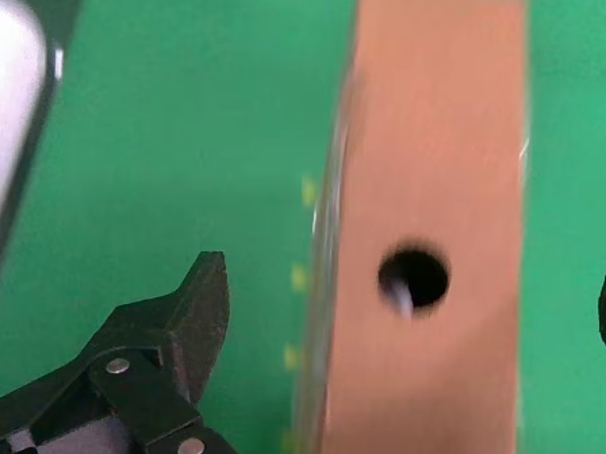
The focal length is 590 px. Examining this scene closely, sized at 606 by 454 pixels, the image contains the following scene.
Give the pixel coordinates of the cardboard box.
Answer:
[424, 245]

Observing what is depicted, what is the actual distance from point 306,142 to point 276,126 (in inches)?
0.98

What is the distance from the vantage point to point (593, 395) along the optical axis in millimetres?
388

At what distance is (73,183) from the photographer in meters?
0.439

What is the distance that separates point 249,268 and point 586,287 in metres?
0.241

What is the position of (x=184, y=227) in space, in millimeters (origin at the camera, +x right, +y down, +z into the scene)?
(-81, 1, 428)

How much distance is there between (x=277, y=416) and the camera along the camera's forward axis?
1.304ft

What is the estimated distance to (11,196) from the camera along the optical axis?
0.433m

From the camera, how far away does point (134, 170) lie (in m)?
0.438

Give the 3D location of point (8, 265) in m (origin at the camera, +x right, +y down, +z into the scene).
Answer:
(-0.197, 0.027, 0.428)

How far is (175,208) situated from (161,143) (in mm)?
49

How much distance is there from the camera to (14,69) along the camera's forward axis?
1.469 ft

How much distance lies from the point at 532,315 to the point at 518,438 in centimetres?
8.5

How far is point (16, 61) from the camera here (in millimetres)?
449

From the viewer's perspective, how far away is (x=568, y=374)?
0.392 meters
